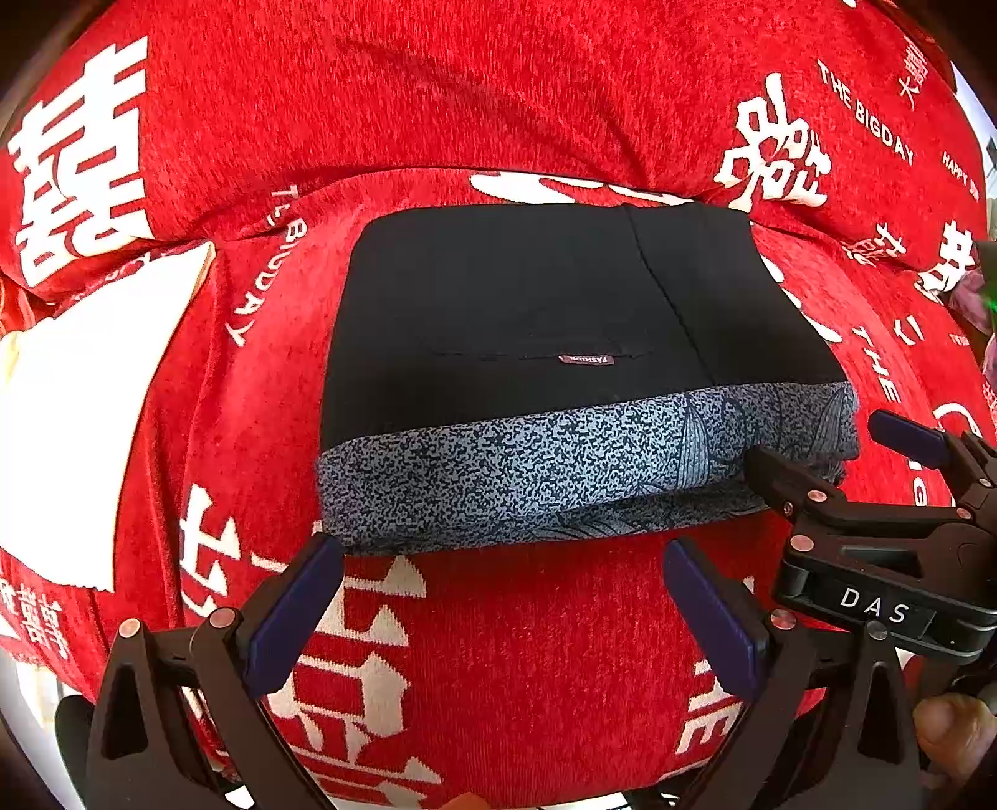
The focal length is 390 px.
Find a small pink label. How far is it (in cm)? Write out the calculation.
Position in the image: (566, 358)
Edges: (559, 360), (614, 360)
Apparent size = 614 - 559 = 55 px
Physical size ~ 2.2 cm
Depth = focal length * physical size / apparent size = 390 * 2.2 / 55 = 15.6 cm
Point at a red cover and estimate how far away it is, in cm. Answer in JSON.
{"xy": [541, 673], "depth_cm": 14.9}
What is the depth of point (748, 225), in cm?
20.7
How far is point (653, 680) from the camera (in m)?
0.146
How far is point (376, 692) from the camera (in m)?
0.142
